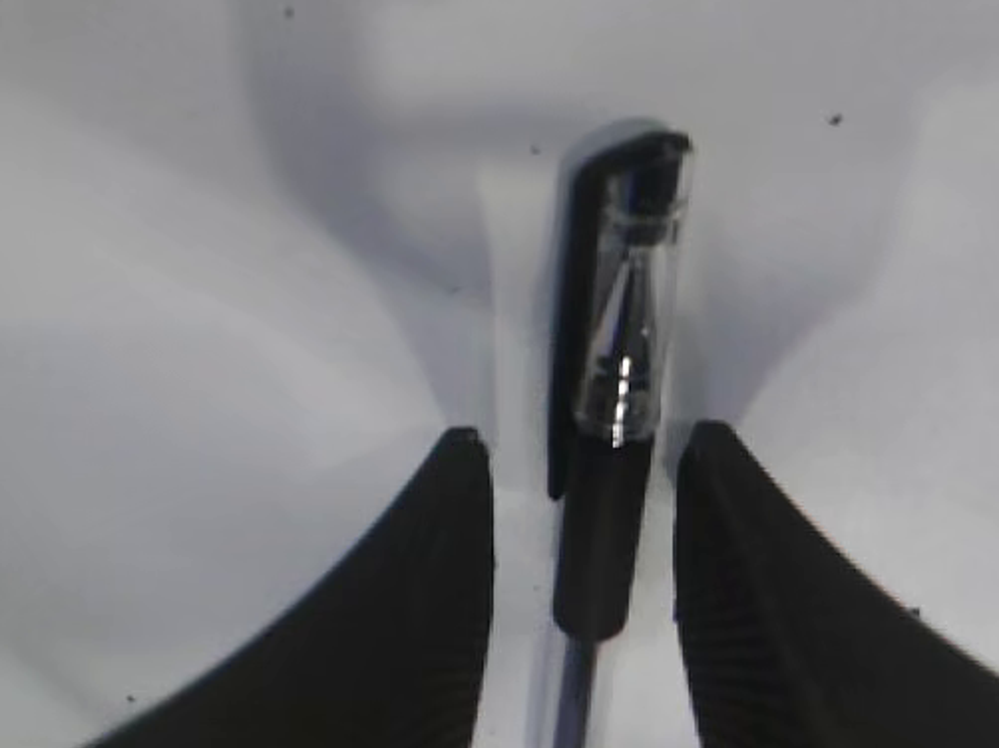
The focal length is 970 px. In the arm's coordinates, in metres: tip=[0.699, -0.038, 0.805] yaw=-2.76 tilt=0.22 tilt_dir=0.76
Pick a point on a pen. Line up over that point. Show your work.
Pen: pixel (627, 307)
Spot straight below the gripper: (575, 453)
Offset right in the image: about 0.005 m
Offset up in the image: about 0.021 m
Image right, in the arm's axes = (cos(yaw), sin(yaw)) = (cos(-2.76), sin(-2.76)) = (-0.928, -0.372)
Image up, in the arm's axes = (-sin(yaw), cos(yaw)) = (0.372, -0.928)
Move = offset right * image right + offset up * image up = 0.005 * (-0.928, -0.372) + 0.021 * (0.372, -0.928) = (0.003, -0.021) m
New position = tip + move = (0.699, -0.038) + (0.003, -0.021) = (0.702, -0.059) m
Distance to move = sqrt(0.003^2 + (-0.021)^2) = 0.021 m
Lined up before the move (within 0.02 m)? 0.021 >= 0.02, so no
